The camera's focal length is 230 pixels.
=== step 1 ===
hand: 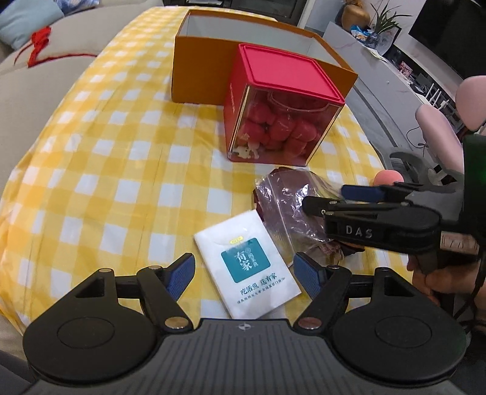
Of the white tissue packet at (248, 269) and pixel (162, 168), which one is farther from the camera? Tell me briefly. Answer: Pixel (162, 168).
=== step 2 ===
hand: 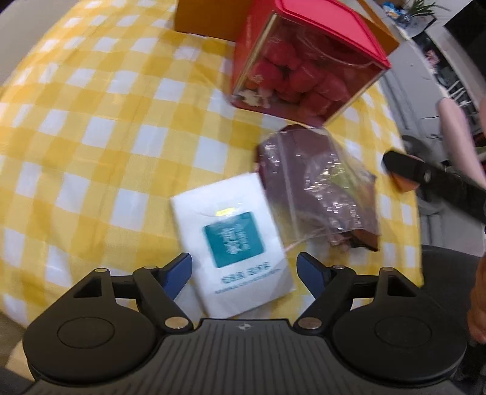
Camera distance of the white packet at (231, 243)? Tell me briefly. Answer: About 6.2 in.
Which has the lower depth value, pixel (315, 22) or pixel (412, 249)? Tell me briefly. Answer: The nearer one is pixel (315, 22).
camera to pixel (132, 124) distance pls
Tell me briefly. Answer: Pixel (132, 124) sits about 6.9 in away.
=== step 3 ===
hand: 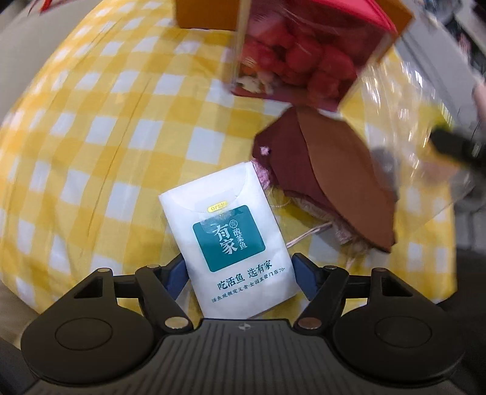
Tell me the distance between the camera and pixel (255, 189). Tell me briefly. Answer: It's roughly 5.6 in from the lens.
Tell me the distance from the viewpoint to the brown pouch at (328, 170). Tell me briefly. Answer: 5.8 in or so.
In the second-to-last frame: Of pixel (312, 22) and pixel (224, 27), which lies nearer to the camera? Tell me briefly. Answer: Pixel (312, 22) is nearer.
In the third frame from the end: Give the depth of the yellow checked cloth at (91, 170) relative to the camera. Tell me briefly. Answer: It's roughly 9.2 in from the lens.
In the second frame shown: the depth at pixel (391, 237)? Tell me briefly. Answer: That's 9.4 in.
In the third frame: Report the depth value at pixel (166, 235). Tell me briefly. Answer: Estimated at 6.3 in.
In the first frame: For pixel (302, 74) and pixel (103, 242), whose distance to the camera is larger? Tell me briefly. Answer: That's pixel (302, 74).
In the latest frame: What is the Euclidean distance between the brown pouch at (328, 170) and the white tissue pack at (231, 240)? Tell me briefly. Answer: Somewhere around 3.2 in.
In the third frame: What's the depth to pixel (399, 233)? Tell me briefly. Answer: Estimated at 7.3 in.
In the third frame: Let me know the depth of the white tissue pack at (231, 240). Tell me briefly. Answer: Its depth is about 5.1 in.
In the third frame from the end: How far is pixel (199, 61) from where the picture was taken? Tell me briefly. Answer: Maybe 10.5 in.
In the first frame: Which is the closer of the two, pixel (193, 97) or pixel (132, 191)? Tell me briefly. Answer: Pixel (132, 191), it seems.
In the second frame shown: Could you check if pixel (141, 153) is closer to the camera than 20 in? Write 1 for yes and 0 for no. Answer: 1
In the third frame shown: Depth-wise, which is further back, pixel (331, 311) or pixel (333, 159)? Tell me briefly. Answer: Pixel (333, 159) is further.
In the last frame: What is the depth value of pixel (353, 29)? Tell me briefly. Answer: It's 4.4 in away.
